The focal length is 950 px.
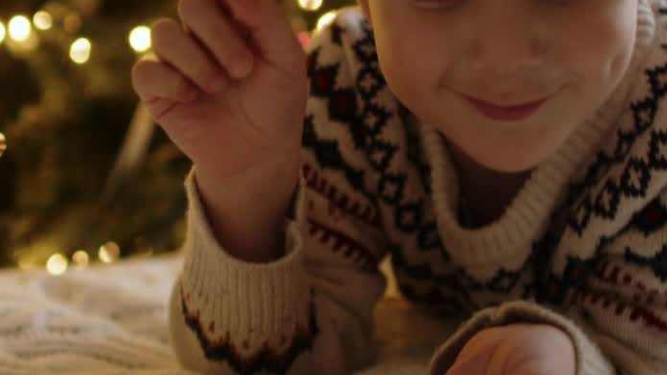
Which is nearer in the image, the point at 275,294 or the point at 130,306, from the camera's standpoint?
the point at 275,294

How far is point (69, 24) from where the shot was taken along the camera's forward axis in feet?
3.82

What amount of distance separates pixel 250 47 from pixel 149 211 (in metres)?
0.62

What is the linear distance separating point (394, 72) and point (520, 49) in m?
0.09

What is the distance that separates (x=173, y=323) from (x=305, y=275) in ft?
0.33

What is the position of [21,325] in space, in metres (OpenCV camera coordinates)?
(-0.23, 0.10, 0.71)

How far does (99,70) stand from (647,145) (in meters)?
0.74

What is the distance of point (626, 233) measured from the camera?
0.67m

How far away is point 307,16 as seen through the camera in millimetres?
1332

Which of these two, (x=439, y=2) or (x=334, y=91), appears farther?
(x=334, y=91)

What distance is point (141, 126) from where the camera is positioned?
1.19 m

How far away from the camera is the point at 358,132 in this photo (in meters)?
0.75

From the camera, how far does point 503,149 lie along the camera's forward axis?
61 cm

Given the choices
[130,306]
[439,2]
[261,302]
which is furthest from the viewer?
[130,306]

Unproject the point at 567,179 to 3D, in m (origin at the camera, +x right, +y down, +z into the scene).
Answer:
(0.17, -0.01, 0.70)

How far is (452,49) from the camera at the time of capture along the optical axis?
555 millimetres

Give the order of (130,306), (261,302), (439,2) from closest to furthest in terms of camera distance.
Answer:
1. (439,2)
2. (261,302)
3. (130,306)

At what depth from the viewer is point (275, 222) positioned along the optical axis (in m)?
0.67

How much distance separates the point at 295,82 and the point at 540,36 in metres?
0.17

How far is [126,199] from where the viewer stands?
1187 millimetres

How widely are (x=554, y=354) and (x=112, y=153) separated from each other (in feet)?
2.77

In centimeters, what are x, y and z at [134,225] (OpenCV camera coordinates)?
(-25, 5, 120)

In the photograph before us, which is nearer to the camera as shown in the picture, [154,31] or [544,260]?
[154,31]
